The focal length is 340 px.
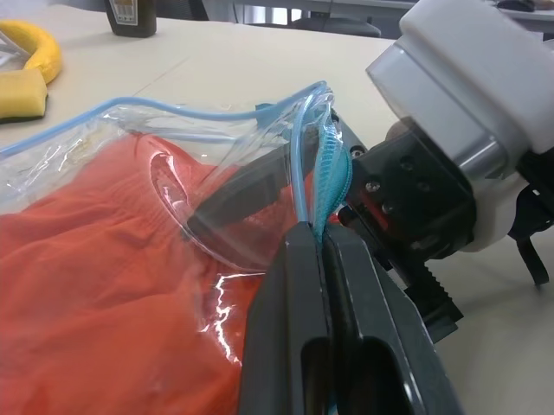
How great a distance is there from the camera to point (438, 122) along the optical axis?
0.286 feet

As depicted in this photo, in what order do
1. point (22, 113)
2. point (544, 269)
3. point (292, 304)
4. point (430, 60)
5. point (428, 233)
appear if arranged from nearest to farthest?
1. point (292, 304)
2. point (430, 60)
3. point (428, 233)
4. point (544, 269)
5. point (22, 113)

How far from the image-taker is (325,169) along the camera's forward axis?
9.7cm

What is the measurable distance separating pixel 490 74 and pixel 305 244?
57 millimetres

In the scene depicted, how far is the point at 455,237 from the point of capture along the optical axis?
0.122m

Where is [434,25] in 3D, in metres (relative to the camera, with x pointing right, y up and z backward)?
(0.038, 0.044, -0.080)

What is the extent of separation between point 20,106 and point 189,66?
225mm

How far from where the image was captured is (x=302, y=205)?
9.5 centimetres

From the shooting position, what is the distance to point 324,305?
0.205ft

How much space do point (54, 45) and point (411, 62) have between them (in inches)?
19.80

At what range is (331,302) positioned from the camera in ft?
0.220

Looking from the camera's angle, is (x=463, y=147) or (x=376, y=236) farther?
(x=376, y=236)

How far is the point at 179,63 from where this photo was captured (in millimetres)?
486

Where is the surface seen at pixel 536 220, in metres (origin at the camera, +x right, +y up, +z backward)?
(0.095, -0.004, -0.123)

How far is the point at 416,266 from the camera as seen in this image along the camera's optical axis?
5.13 inches

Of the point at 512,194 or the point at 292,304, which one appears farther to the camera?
the point at 512,194

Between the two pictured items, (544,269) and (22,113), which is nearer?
(544,269)

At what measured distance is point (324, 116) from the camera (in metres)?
0.110

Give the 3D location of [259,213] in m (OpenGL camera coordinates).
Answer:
(-0.006, -0.002, -0.125)

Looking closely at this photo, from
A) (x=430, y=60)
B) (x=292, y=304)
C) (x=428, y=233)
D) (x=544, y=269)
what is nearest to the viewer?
(x=292, y=304)

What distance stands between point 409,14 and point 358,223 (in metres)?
0.074

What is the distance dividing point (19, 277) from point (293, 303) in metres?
0.155
